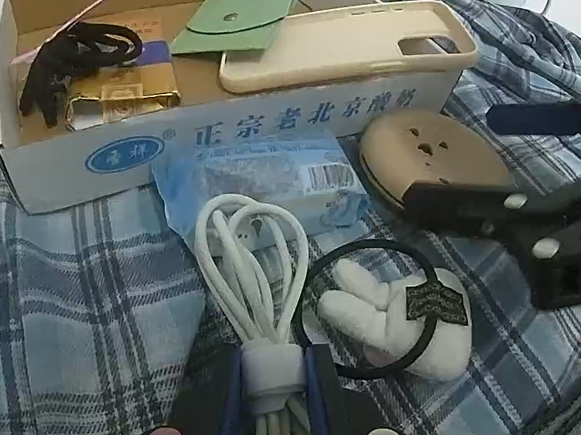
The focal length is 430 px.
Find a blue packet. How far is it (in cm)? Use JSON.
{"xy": [306, 176], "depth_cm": 15.4}
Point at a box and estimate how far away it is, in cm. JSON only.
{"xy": [57, 166], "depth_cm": 14.2}
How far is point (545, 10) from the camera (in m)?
0.577
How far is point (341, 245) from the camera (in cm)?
17.4
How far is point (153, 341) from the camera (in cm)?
12.6
